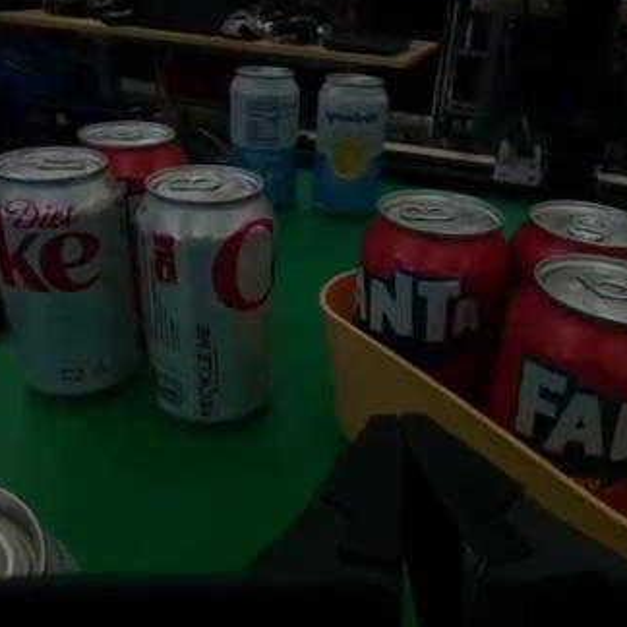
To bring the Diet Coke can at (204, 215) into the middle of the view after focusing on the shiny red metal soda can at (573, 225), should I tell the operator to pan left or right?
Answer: left
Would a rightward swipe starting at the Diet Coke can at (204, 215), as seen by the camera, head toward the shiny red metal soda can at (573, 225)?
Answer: yes
